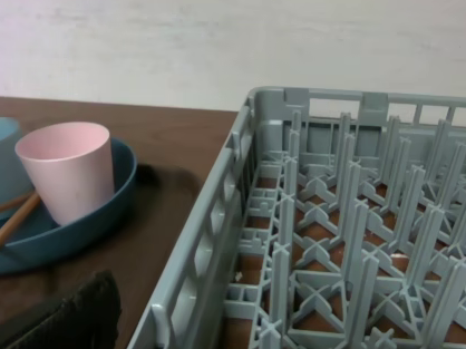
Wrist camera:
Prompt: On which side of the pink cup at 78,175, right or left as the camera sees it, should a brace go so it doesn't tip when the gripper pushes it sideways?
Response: Left.

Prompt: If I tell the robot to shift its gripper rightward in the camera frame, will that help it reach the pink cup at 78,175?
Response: No.

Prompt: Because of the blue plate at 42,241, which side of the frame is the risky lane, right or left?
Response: Left.

